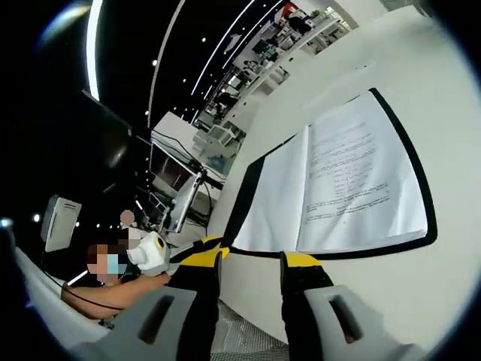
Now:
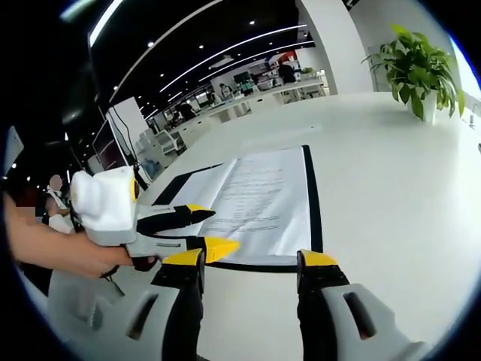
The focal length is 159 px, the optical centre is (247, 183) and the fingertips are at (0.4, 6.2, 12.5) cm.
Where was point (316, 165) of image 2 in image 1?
[394, 109]
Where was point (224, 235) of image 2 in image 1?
[331, 221]
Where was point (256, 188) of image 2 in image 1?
[347, 154]
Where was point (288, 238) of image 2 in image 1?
[405, 210]
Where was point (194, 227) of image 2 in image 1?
[293, 220]
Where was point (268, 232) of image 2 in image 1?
[382, 206]
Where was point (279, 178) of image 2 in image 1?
[367, 134]
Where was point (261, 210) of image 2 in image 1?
[363, 180]
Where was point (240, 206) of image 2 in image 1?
[338, 181]
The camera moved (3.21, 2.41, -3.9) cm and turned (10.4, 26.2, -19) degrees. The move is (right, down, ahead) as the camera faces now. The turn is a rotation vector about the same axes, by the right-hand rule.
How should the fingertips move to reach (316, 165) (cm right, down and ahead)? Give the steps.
In image 1: (394, 109)
Lens distortion: too large to triangulate
Estimated depth ≈ 30.5 cm
Right of the camera ≈ 14.3 cm
Down from the camera ≈ -3.7 cm
Offset = (right, down, depth) − fingertips = (14.3, -3.7, 30.5) − (0.4, 6.2, 12.5) = (13.9, -9.9, 18.0) cm
Would the fingertips close on that exact spot? no
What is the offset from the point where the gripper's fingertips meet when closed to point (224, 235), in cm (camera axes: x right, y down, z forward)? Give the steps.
In image 1: (331, 221)
Lens distortion: too large to triangulate
Estimated depth ≈ 23.5 cm
Right of the camera ≈ -3.5 cm
Down from the camera ≈ 7.9 cm
Offset = (right, down, depth) − fingertips = (-3.5, 7.9, 23.5) − (0.4, 6.2, 12.5) = (-3.9, 1.7, 11.0) cm
Would the fingertips close on that exact spot? no
